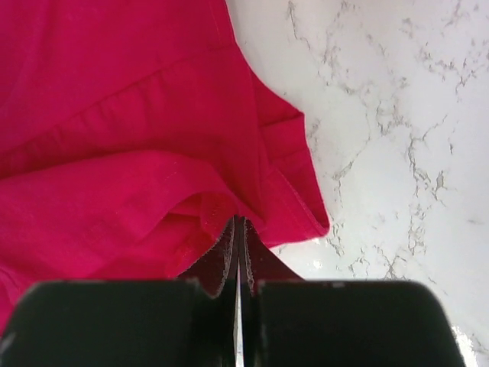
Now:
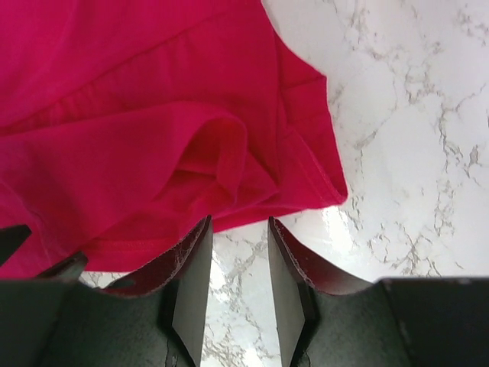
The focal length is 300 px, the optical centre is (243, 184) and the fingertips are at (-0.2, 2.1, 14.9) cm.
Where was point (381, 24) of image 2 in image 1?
[352, 61]
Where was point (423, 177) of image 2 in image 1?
[397, 202]
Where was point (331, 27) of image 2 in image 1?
[305, 63]
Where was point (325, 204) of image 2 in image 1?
[309, 237]
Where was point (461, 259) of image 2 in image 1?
[433, 275]
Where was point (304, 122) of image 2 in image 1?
[285, 159]
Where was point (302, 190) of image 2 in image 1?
[287, 225]
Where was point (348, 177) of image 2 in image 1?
[329, 207]
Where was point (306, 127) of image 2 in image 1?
[286, 164]
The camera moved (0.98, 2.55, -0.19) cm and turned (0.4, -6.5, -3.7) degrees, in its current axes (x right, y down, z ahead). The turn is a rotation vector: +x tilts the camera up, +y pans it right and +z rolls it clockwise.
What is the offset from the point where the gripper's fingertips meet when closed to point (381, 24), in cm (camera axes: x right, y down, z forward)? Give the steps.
Same point in image 1: (352, 61)
Lens distortion: small
Without the rotation = (352, 61) rotated by (-0.4, 6.5, 3.7) degrees = (400, 66)
Shift in y = 66 - 24 = 42 px
Pixels from centre = 66 - 184 = -118 px
Depth = (focal length × move down - pixels from centre × move ahead) / shift = (300 × 2.55 - (-118) × (-0.19)) / 42 = (765 - 22.42) / 42 = 742.58 / 42 = 17.7 cm
Right of the camera ≈ 8.3 cm
Down from the camera ≈ -9.5 cm
Offset = (right, down, depth) - fingertips = (8.3, -9.5, 17.7) - (-0.2, 2.1, 14.9) = (8.5, -11.6, 2.8) cm
Is that point where the fingertips would close? no
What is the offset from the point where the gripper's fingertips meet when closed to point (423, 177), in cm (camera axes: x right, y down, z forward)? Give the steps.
Same point in image 1: (397, 202)
Lens distortion: small
Without the rotation = (397, 202) rotated by (-0.4, 6.5, 3.7) degrees = (441, 217)
Shift in y = 217 - 177 = 40 px
Pixels from centre = 217 - 184 = 33 px
Depth = (focal length × move down - pixels from centre × move ahead) / shift = (300 × 2.55 - 33 × (-0.19)) / 40 = (765 - (-6.27)) / 40 = 771.27 / 40 = 19.3 cm
Right of the camera ≈ 11.8 cm
Down from the camera ≈ -0.4 cm
Offset = (right, down, depth) - fingertips = (11.8, -0.4, 19.3) - (-0.2, 2.1, 14.9) = (12.0, -2.5, 4.4) cm
Is that point where the fingertips would close? no
